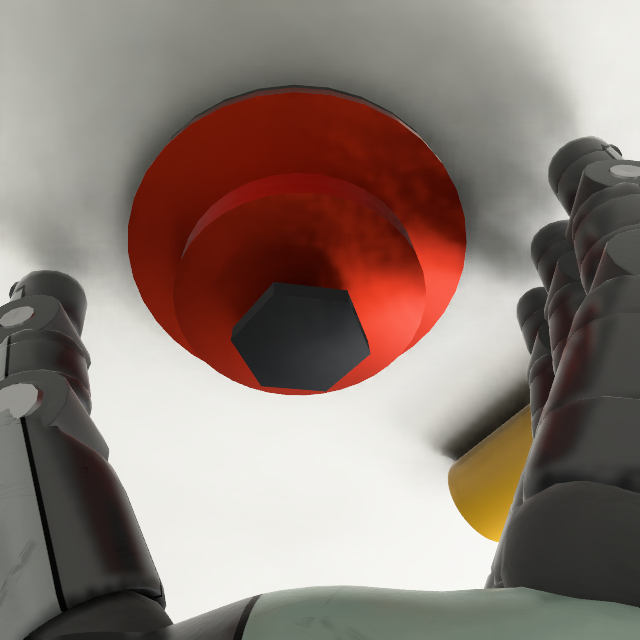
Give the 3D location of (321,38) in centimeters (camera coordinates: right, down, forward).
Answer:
(0.0, -6.9, 11.2)

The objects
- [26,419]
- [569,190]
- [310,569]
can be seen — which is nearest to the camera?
[26,419]

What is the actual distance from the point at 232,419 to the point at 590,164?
161mm

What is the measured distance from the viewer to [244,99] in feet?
0.37

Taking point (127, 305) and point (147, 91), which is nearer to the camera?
point (147, 91)

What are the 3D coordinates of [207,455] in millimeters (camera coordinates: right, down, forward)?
(-53, 64, 216)

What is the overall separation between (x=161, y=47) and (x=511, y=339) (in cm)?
15.1

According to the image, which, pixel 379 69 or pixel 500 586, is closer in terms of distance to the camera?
pixel 500 586

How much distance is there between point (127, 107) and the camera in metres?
0.12

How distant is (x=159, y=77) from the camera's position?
0.378ft

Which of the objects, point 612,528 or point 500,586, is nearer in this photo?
point 612,528

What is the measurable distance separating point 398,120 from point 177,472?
18.8 centimetres

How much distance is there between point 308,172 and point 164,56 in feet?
0.15

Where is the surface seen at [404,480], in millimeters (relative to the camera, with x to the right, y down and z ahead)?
(44, 84, 238)

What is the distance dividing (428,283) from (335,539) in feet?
0.64

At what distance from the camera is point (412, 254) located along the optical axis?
0.12 meters

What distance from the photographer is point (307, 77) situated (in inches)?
4.60

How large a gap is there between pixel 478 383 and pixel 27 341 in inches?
6.40

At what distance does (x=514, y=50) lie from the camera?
115 millimetres

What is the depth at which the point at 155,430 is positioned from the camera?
203mm

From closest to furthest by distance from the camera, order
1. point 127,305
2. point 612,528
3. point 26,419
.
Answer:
point 612,528 → point 26,419 → point 127,305

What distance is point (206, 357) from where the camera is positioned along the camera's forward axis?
0.14 metres

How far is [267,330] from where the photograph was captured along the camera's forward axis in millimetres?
109
